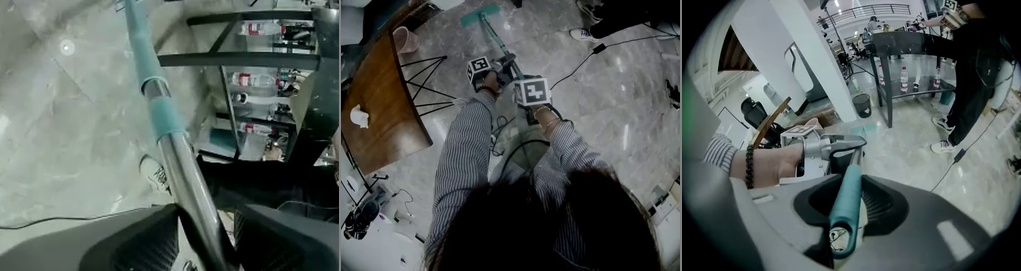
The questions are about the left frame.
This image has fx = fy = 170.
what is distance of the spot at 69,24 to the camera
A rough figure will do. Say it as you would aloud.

forty-eight centimetres

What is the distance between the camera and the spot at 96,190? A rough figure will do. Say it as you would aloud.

seventy-two centimetres

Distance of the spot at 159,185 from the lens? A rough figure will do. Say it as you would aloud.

ninety-four centimetres

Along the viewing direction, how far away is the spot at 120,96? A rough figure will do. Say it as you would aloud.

seventy-two centimetres

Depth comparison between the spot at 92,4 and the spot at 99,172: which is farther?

the spot at 99,172

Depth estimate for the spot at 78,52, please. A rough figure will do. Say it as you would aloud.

fifty-three centimetres

